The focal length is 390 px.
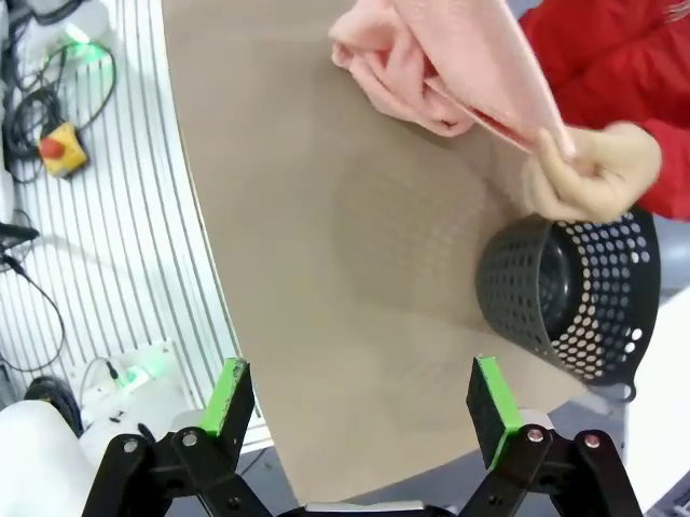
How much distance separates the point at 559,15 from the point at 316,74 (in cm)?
41.4

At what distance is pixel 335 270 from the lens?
1.776 ft

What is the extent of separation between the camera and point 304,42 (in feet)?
1.758

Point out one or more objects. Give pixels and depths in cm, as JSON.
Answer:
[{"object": "black perforated basket", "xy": [573, 291], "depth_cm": 58.1}]

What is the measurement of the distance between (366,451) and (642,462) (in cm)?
73.8

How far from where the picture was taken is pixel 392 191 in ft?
1.819

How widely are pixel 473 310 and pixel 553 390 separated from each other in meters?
0.233

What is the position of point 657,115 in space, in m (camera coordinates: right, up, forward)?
(0.436, 0.210, 0.391)

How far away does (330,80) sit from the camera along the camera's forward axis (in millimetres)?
542

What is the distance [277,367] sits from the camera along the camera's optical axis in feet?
1.732

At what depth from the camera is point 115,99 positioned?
618 mm

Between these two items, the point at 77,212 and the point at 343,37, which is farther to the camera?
the point at 77,212

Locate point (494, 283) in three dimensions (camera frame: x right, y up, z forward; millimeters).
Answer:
(198, -24, 498)

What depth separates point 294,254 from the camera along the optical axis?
0.532 meters

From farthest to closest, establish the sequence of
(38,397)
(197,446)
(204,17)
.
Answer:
1. (38,397)
2. (204,17)
3. (197,446)

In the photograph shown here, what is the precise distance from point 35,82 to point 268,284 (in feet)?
2.220

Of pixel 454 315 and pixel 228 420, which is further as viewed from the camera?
pixel 454 315

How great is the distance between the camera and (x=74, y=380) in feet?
1.932
